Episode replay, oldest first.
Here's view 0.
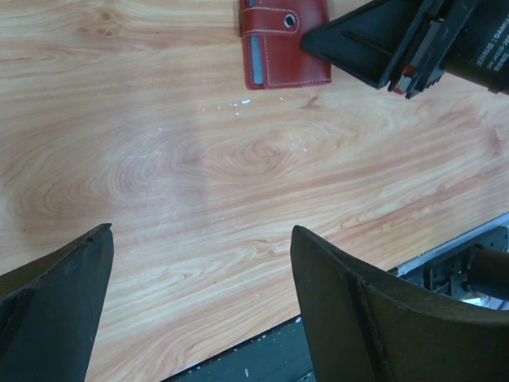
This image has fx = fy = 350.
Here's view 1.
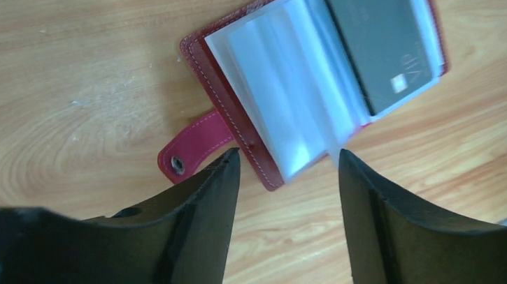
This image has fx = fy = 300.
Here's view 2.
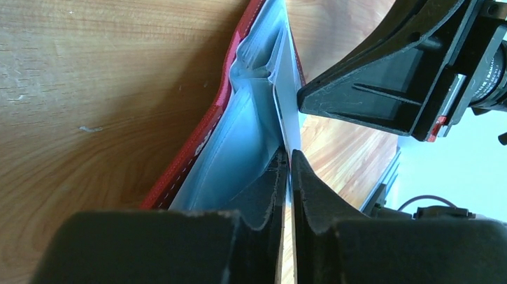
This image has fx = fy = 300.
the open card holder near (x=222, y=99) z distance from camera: 13.2 cm
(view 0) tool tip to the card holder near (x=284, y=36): 20.7 cm
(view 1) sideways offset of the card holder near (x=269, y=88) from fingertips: left by 1.1 cm
